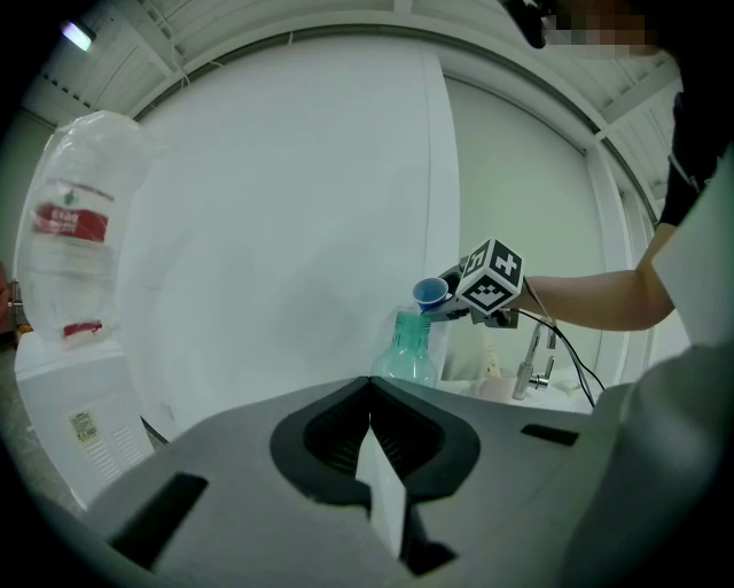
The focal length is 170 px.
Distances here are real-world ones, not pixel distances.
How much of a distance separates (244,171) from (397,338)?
686mm

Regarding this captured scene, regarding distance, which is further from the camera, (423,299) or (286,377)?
(286,377)

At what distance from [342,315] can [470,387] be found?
0.40m

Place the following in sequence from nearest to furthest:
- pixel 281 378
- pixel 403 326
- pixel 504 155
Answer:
pixel 403 326
pixel 281 378
pixel 504 155

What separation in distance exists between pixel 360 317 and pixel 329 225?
25.3 cm

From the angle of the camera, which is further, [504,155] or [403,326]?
[504,155]

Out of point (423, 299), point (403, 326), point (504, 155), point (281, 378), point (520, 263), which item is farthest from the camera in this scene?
point (504, 155)

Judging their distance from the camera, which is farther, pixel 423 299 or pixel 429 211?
pixel 429 211

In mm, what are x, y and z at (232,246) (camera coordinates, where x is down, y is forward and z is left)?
(-139, 433, 406)

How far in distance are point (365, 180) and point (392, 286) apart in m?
0.31

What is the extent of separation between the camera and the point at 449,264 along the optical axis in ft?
1.42

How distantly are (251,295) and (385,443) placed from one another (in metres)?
0.49

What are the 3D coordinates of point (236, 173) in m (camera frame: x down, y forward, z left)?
(-0.404, 0.438, 0.446)

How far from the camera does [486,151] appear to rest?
0.58 m

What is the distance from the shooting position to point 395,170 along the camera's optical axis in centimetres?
43.8

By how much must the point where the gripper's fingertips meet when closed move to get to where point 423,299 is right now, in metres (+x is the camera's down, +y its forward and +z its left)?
(-0.040, 0.239, -0.107)

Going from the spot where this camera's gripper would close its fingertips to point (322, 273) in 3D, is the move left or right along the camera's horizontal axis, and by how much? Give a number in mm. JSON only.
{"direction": "left", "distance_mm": 123}

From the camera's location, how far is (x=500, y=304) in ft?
0.70

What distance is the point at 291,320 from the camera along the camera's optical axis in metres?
0.43

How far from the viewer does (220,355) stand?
0.43 meters

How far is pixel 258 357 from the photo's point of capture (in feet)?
1.41

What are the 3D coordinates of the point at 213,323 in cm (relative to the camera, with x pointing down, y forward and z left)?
(9.5, 43.0, 47.7)

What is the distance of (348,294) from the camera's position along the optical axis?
1.418 ft

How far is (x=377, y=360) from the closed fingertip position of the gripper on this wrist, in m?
0.22

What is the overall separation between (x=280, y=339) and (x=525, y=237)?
3.239 feet

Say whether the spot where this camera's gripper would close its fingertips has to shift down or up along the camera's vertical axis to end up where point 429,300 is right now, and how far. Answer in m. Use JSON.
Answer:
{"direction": "up", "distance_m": 0.038}

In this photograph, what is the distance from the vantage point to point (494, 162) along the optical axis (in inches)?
22.82
